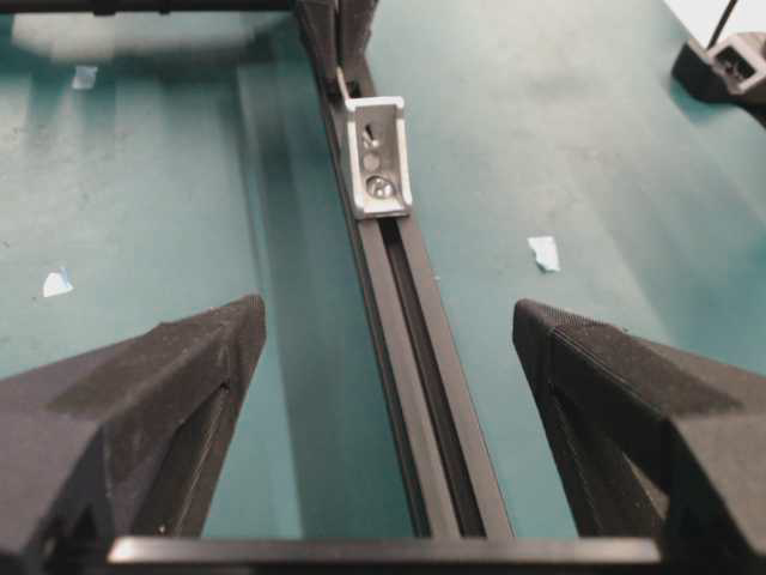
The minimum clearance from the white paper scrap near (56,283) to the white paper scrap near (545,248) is 16.9 centimeters.
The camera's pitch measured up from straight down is 42°.
